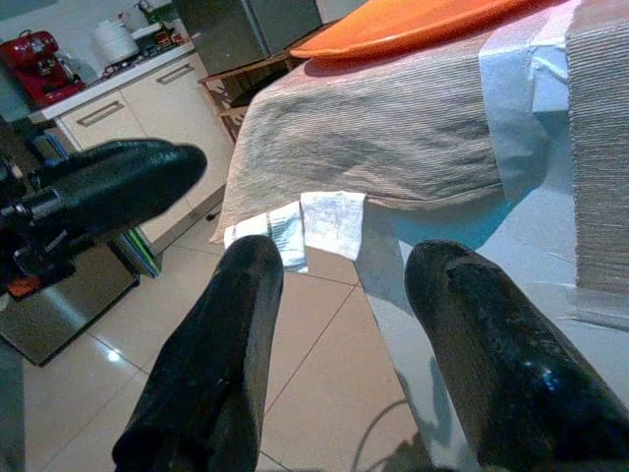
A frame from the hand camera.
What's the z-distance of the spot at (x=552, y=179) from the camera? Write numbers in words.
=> nine inches
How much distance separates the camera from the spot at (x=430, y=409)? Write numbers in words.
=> twenty-one inches
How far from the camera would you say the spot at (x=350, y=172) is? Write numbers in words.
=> twelve inches
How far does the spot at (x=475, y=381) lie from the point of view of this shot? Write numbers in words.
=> three inches
